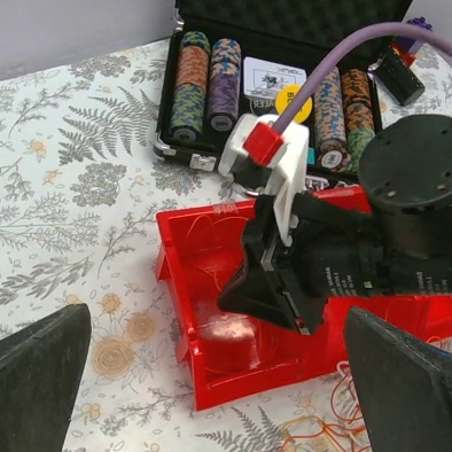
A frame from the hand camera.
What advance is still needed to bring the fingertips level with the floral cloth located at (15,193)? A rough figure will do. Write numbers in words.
Twenty-eight centimetres.
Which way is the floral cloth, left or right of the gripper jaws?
Left.
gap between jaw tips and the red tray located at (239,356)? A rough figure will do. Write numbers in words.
Thirty-two centimetres.
